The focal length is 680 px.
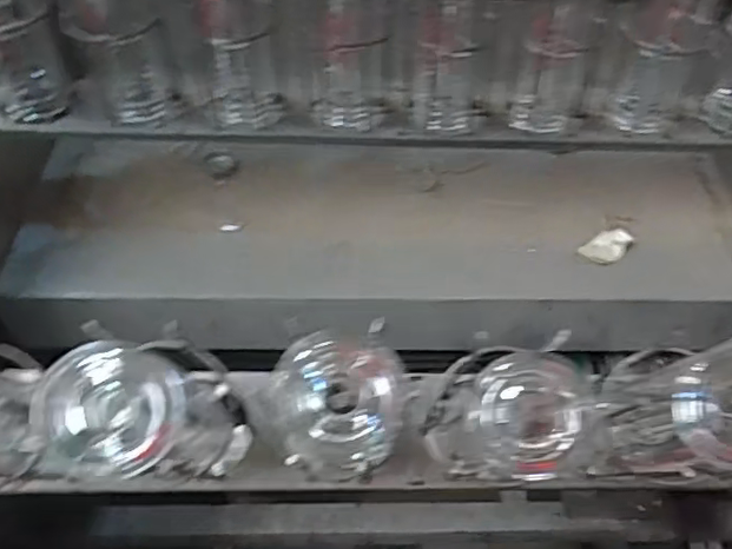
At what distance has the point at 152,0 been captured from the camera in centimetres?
75.5

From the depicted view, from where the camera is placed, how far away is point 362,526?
1.015 metres

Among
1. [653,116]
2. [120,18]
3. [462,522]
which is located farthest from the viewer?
[462,522]

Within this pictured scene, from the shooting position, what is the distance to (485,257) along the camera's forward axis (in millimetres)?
909

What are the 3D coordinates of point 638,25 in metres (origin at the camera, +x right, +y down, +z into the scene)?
(0.291, -0.255, 0.765)

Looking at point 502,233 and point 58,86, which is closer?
point 58,86

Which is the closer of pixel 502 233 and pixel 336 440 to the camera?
pixel 336 440

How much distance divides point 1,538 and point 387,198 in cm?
78.8

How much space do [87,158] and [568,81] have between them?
699mm

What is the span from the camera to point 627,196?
1022 millimetres

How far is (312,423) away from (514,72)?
472mm

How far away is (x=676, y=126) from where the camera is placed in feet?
2.724

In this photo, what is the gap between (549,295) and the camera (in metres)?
0.852

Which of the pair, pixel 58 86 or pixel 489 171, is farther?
pixel 489 171

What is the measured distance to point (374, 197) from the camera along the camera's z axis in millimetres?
1021

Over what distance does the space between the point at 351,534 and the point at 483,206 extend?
0.529 meters

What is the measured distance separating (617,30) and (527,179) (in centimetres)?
31.2

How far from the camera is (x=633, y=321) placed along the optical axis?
0.844m

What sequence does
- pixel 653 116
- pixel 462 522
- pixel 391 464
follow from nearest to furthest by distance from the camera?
pixel 391 464, pixel 653 116, pixel 462 522

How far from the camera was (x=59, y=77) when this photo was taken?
2.714 feet

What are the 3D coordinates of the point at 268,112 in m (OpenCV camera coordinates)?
(-0.105, -0.172, 0.821)

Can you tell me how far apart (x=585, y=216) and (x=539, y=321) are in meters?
0.219

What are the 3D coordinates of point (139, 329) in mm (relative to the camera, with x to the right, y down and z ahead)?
(-280, 75, 879)
